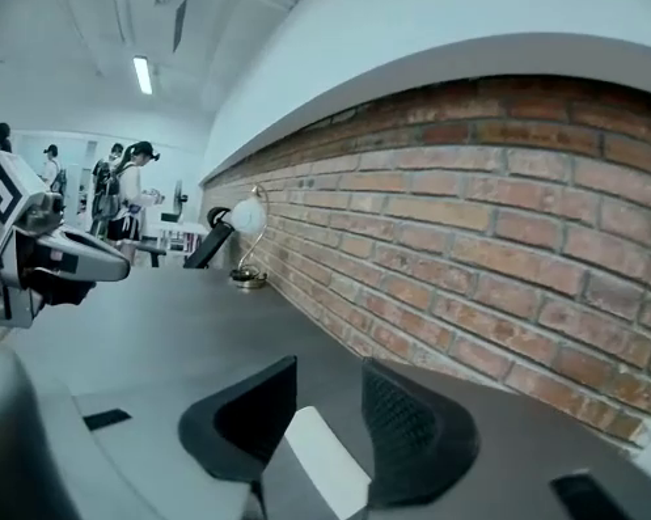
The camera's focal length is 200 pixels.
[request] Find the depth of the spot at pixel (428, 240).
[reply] 0.381 m
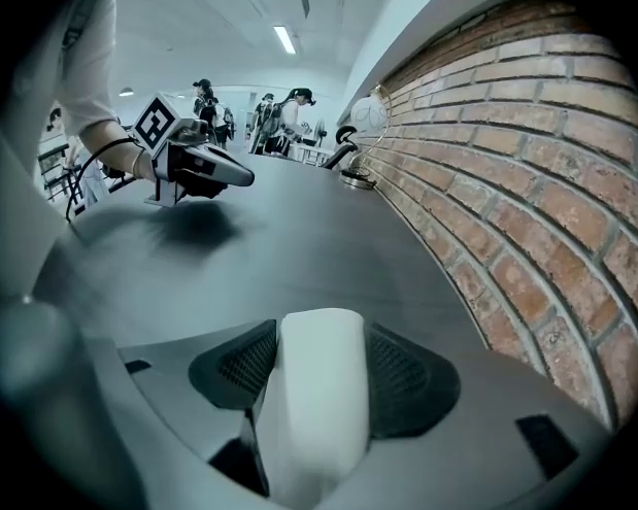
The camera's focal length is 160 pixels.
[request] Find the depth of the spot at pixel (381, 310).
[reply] 0.169 m
